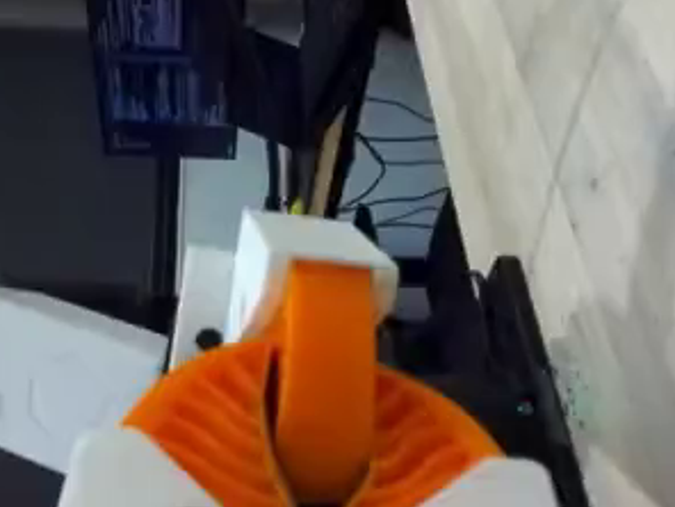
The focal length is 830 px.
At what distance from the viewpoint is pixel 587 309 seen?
401 millimetres

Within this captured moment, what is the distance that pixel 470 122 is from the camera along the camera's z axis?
23.32 inches

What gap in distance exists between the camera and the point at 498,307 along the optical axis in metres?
0.481

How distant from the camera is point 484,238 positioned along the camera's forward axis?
0.550 metres

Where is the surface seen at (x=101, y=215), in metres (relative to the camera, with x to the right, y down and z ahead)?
(-0.581, -0.092, 2.028)

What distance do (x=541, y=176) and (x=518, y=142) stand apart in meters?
0.041

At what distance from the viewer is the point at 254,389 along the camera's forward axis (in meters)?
0.170

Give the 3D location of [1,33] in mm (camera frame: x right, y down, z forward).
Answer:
(-917, -599, 2258)

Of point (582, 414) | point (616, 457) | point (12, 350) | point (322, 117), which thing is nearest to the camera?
point (12, 350)

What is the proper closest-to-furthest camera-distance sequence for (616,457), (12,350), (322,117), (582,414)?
(12,350)
(616,457)
(582,414)
(322,117)

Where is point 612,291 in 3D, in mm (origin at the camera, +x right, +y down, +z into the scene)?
(122, 17, 380)

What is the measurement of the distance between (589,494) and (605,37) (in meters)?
0.211

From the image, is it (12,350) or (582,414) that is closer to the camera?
(12,350)

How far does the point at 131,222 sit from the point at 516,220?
5.446 feet

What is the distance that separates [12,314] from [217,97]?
71.63 inches

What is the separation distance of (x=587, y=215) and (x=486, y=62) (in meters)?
0.193

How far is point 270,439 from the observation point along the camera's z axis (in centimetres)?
16.5

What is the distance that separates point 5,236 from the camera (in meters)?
1.941

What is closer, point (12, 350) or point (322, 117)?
point (12, 350)

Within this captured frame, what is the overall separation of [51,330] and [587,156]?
0.868 feet

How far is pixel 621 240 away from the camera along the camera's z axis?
14.71 inches

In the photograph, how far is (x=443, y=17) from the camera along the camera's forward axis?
68.1 cm
